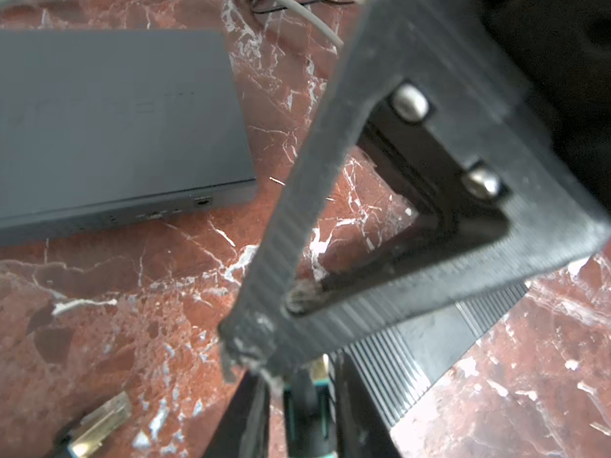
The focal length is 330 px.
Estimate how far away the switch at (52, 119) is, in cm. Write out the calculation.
Physical size ≈ 10.4 cm
Endpoints: (50, 31), (55, 236)
Size in pixels = √((55 - 50)² + (236 - 31)²) = 205 px
Distance = focal length · physical size / size in pixels = 330 · 10.4 / 205 = 16.7 cm
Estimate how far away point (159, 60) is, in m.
0.189
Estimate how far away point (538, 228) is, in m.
0.064
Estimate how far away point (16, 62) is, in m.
0.166
